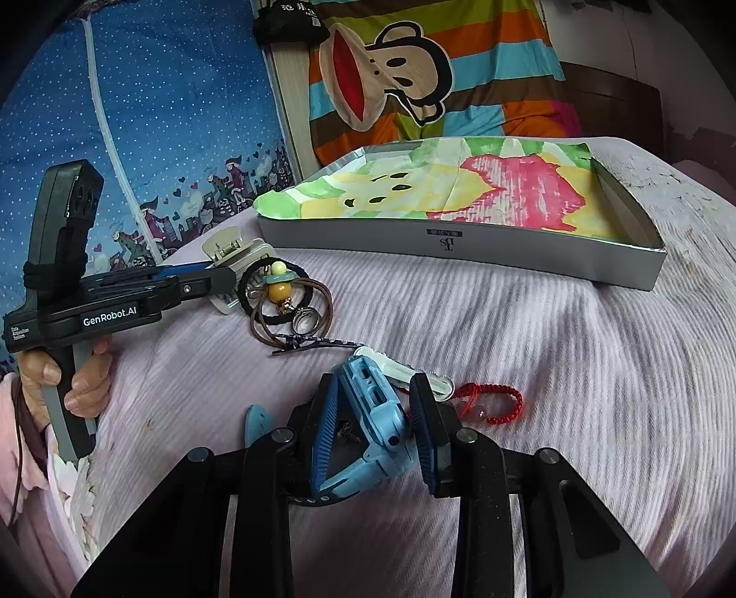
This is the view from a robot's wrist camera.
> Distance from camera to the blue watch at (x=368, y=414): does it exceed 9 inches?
No.
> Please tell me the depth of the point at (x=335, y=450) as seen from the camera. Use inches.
4.4 inches.
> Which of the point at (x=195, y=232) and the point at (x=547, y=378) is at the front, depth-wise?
The point at (x=547, y=378).
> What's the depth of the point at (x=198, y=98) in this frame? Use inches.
25.0 inches.
